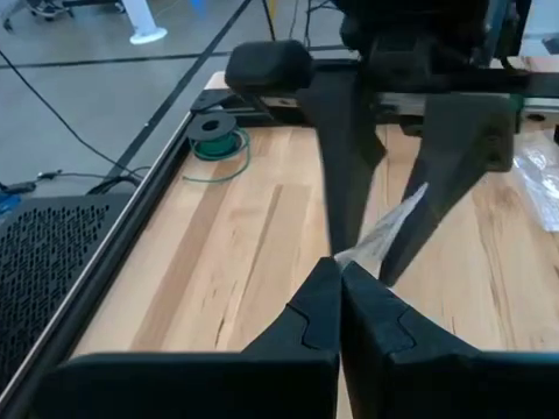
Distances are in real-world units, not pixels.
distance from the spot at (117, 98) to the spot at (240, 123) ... 233 centimeters
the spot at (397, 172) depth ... 44 centimeters
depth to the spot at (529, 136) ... 44 centimeters
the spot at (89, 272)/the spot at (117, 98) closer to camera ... the spot at (89, 272)
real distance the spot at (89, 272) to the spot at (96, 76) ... 298 centimeters
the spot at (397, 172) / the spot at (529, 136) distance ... 17 centimeters
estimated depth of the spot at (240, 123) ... 56 centimeters
